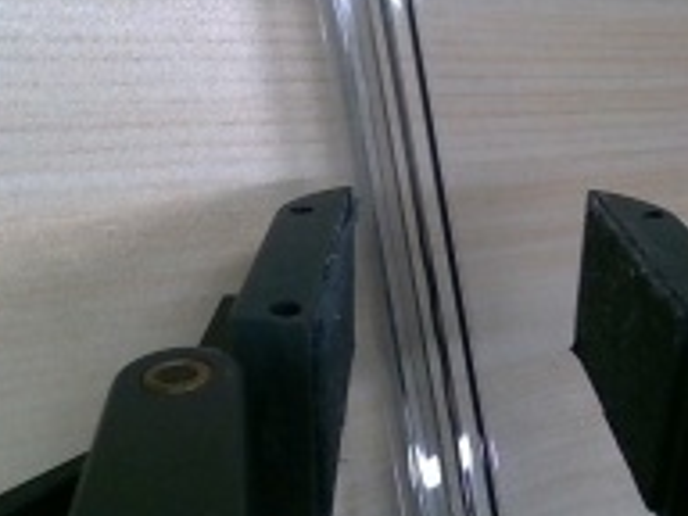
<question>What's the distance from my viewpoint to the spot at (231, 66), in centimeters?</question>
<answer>About 10.9 centimeters</answer>
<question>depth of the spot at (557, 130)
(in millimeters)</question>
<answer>About 132 millimeters</answer>
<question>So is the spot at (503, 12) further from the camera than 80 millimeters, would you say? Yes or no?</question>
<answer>Yes</answer>
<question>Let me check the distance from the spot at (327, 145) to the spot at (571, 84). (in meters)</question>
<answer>About 0.049 meters</answer>
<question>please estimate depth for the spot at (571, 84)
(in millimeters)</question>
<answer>About 135 millimeters</answer>
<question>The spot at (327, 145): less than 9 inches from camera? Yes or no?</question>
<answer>Yes</answer>
